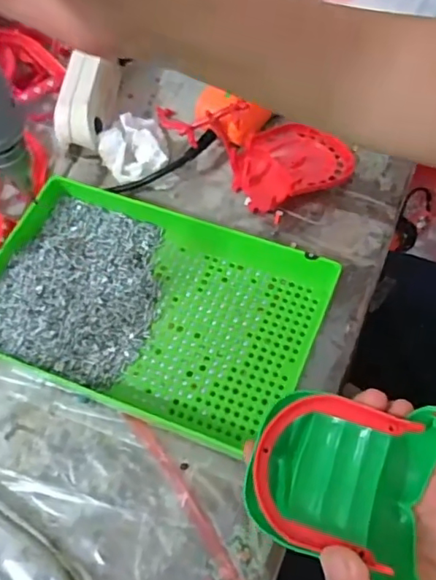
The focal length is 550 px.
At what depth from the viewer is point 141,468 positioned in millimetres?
378

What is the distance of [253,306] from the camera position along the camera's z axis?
0.405 m

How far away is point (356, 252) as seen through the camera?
0.435m

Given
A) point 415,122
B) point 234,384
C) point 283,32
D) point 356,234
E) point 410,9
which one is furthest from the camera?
point 410,9

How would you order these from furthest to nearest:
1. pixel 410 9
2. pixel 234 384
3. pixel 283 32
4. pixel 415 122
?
pixel 410 9, pixel 234 384, pixel 415 122, pixel 283 32

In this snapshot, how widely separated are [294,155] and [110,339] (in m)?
0.208

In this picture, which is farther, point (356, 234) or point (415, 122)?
point (356, 234)

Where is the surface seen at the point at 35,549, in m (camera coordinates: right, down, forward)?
(-0.113, 0.162, 0.363)

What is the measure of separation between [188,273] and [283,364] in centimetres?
10.3

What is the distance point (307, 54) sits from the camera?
0.289 m

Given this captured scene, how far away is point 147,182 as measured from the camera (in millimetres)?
467

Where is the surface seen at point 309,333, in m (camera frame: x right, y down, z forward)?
(0.065, 0.031, 0.391)

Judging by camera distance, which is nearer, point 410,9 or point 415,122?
point 415,122

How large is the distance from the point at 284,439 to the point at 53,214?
0.262m

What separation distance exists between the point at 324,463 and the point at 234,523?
0.090 meters

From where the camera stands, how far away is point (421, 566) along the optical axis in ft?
0.974

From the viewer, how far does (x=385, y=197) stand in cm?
44.8

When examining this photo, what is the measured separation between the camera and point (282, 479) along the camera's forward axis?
1.006 feet

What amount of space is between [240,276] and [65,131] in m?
0.191

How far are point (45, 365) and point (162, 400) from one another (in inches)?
3.30

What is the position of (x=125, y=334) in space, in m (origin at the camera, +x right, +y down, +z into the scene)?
(-0.065, 0.031, 0.403)

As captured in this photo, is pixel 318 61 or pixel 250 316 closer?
pixel 318 61

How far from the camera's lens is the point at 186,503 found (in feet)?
1.195
